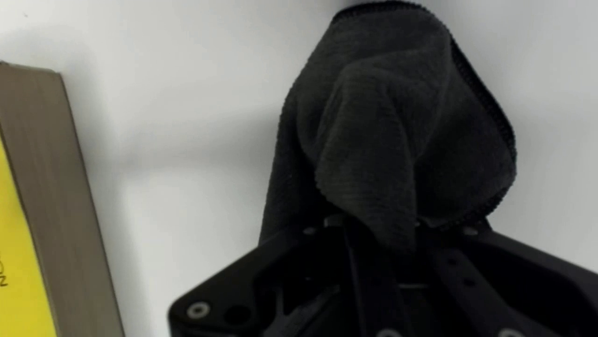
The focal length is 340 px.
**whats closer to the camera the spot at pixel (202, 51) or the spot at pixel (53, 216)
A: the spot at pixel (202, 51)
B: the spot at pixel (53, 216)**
B

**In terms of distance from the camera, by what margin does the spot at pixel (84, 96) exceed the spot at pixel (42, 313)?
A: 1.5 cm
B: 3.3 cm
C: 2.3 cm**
B

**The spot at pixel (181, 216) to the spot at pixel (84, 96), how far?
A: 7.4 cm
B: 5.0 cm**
A

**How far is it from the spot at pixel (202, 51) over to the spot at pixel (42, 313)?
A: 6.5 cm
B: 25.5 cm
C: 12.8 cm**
C

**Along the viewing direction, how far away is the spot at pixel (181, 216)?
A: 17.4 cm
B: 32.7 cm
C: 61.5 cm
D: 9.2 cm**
A

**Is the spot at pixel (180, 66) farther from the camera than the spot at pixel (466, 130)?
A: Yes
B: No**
A

